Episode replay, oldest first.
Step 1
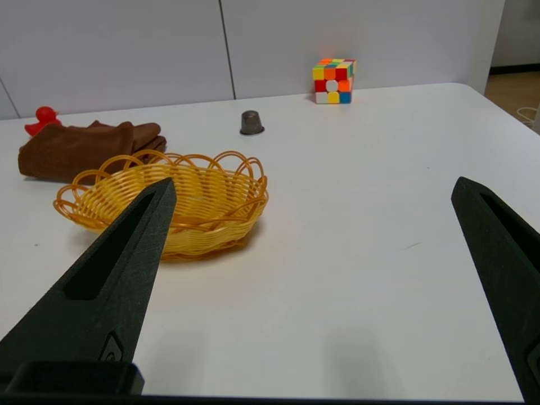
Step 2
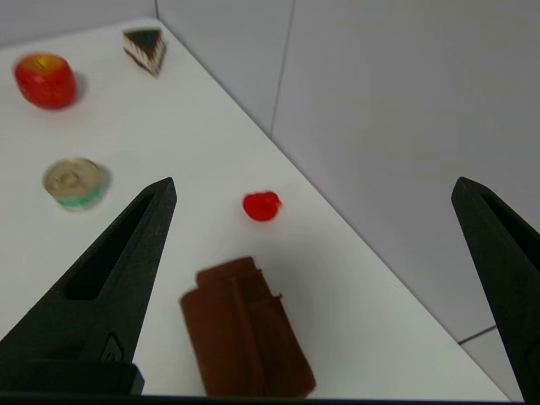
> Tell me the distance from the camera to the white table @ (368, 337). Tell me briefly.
About 0.434 metres.
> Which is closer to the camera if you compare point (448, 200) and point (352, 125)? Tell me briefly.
Going with point (448, 200).
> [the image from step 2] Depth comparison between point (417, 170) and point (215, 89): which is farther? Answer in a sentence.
Point (215, 89) is farther.
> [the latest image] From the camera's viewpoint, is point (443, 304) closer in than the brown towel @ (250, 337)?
No.
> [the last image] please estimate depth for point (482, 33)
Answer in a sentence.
Its depth is about 0.276 metres.
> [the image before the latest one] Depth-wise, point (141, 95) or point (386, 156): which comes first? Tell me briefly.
Point (386, 156), I think.
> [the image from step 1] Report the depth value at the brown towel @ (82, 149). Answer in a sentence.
That's 0.440 metres.
